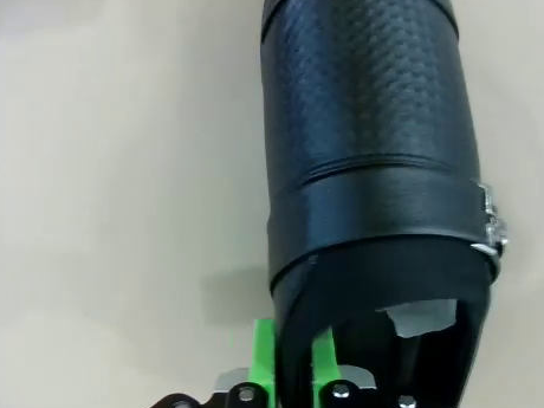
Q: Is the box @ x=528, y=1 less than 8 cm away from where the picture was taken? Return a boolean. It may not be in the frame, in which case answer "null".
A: null
